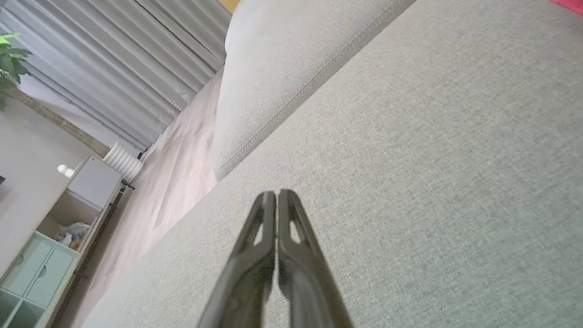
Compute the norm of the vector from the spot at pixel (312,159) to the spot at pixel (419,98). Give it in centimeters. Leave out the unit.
10.6
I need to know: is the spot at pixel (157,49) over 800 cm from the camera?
No
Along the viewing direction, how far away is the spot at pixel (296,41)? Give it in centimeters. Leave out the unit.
69.8
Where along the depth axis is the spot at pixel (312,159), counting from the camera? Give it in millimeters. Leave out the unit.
320
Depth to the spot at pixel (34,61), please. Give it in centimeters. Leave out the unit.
341.6
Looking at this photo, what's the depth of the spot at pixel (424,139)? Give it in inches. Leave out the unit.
9.2
